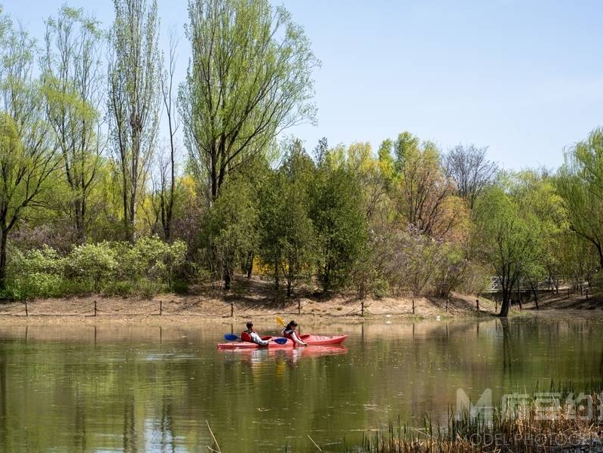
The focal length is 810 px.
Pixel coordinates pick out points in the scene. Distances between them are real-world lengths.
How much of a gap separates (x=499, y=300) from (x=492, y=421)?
163 feet

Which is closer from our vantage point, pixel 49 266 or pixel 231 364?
pixel 231 364

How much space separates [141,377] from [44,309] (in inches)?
831

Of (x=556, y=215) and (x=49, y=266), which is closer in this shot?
(x=49, y=266)

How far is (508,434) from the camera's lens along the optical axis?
11455mm

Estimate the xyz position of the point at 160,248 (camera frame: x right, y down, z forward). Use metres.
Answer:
(-7.59, 1.15, 43.29)

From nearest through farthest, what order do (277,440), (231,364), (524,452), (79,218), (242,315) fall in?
(524,452), (277,440), (231,364), (242,315), (79,218)

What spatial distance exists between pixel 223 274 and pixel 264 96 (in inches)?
417

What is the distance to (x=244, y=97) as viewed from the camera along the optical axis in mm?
45311

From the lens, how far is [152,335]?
105 ft

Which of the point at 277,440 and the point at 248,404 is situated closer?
the point at 277,440

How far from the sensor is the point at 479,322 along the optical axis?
42.0m

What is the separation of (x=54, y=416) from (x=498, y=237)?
35209 millimetres

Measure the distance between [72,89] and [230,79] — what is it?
34.4 feet

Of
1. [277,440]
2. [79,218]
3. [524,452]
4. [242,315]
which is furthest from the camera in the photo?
[79,218]

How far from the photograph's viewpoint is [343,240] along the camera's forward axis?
42277 mm

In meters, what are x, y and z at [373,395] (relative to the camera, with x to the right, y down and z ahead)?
(1.55, 3.64, 17.38)

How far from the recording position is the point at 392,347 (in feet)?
89.9

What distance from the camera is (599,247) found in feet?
180

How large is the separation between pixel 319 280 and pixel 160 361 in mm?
21140

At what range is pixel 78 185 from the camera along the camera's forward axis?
49.1 meters

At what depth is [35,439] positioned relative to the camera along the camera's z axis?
13.0 m

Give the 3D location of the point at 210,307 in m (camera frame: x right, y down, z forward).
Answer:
(-4.64, 4.14, 41.20)
